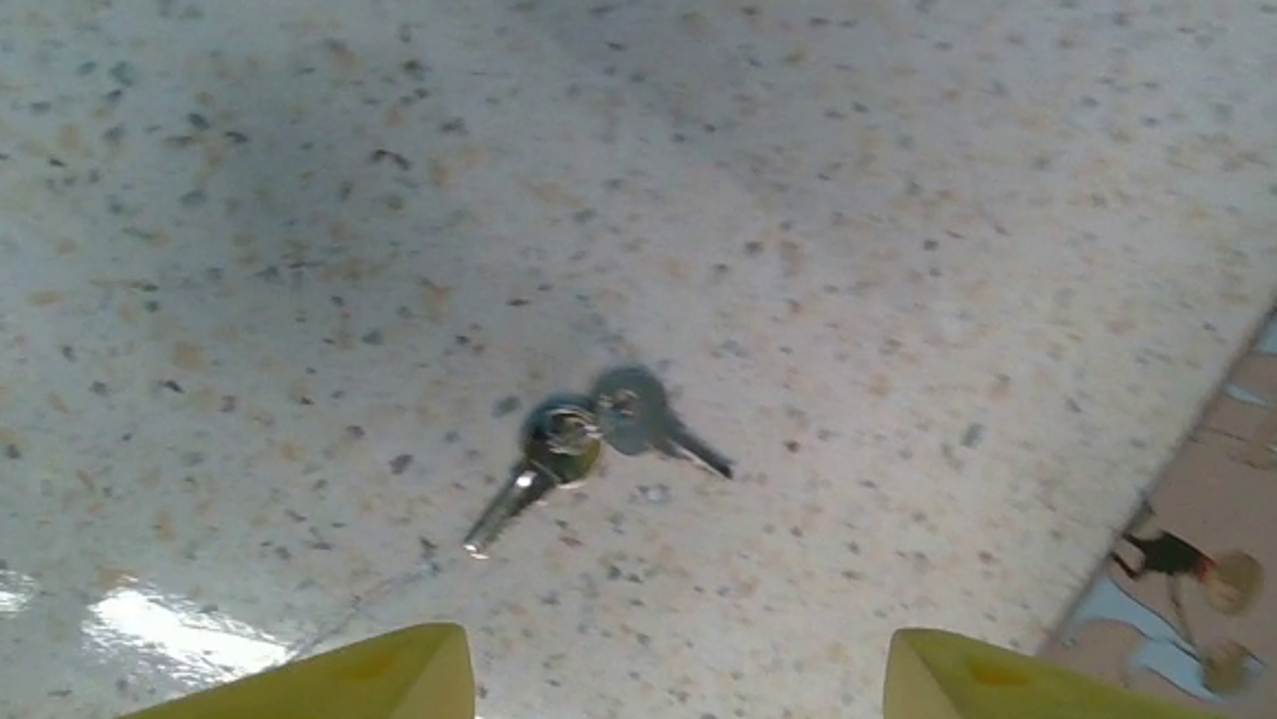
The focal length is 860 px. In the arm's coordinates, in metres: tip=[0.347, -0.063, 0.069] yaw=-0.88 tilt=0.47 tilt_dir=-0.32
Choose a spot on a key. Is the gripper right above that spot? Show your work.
Key: pixel (634, 412)
Going straight down, the gripper lands at: (546, 486)
Error right in the image ≈ 0.016 m
Error up in the image ≈ 0.011 m
Image right, in the arm's axes = (cos(yaw), sin(yaw)) = (cos(-0.88), sin(-0.88)) = (0.637, -0.771)
Image up, in the arm's axes = (-sin(yaw), cos(yaw)) = (0.771, 0.637)
Move = error right × image right + error up × image up = 0.016 × (0.637, -0.771) + 0.011 × (0.771, 0.637) = (0.019, -0.005) m
Target = tip + move = (0.347, -0.063) + (0.019, -0.005) = (0.366, -0.068) m
Distance to move = √(0.019² + (-0.005)²) = 0.01965 m
Lined up (within 0.02 m)? 0.01965 < 0.02, so yes
